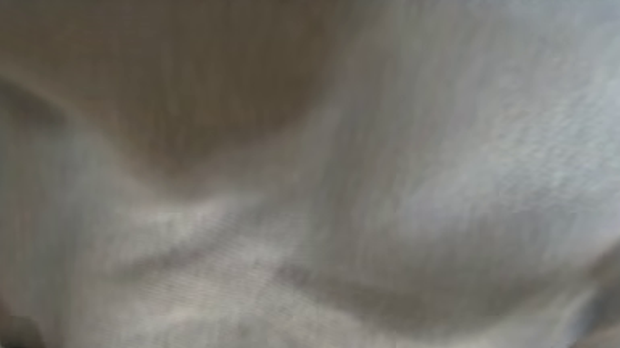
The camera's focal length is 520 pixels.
### Could you estimate how far pixel [33, 236] is from the camera?
That's 3.3 inches.

### What's the range from the camera to pixel [211, 198]?
About 3.2 inches from the camera.

### Could you estimate how far pixel [78, 81] is from the camera?
Around 2.9 inches.

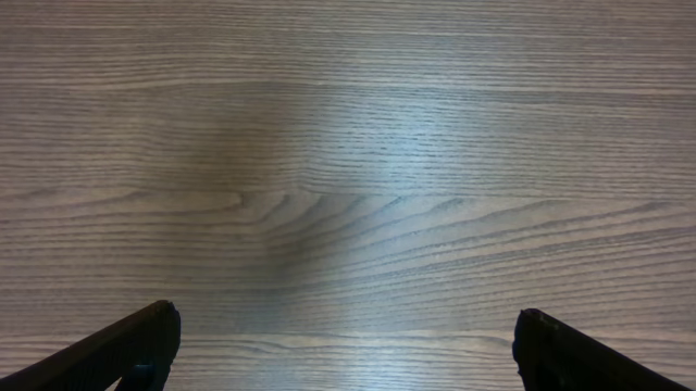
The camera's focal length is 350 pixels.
### Could you estimate how far pixel [609, 156] is from the camera?
That's 12.1 inches.

### What's the range from the camera to pixel [159, 178]?
About 11.2 inches from the camera.

### Could you estimate how far pixel [599, 215] is from the camera?
Around 12.3 inches.

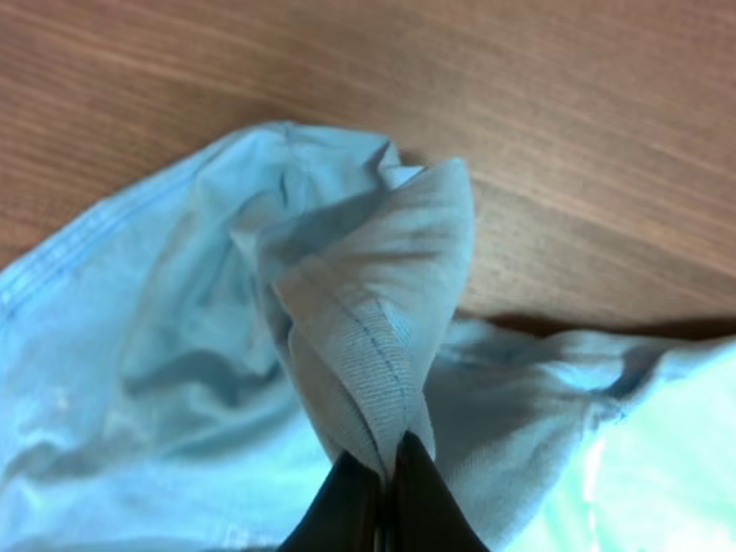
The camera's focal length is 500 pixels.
### Could you estimate how far pixel [25, 227] is from the camera?
That's 8.7 inches.

### What's the range from the camera to pixel [180, 46]?
About 8.5 inches from the camera.

### Could you estimate how far pixel [321, 54] is from the camera?
Around 8.6 inches.

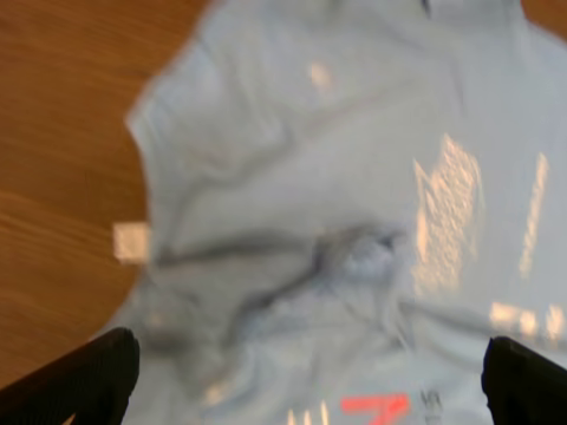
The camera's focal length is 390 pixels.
### Could you estimate how far pixel [2, 25] is from the camera?
That's 11.6 inches.

### What's the range from the camera to pixel [6, 182]?
About 11.7 inches from the camera.

### Could you estimate how far pixel [226, 133] is from the camera?
Around 11.8 inches.

